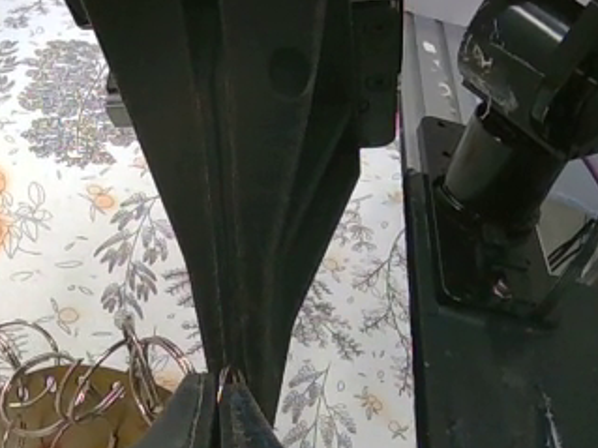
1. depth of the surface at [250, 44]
About 13.6 cm
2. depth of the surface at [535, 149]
About 43.5 cm
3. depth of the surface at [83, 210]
About 39.2 cm
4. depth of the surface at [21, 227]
About 36.8 cm
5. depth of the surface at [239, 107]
About 14.0 cm
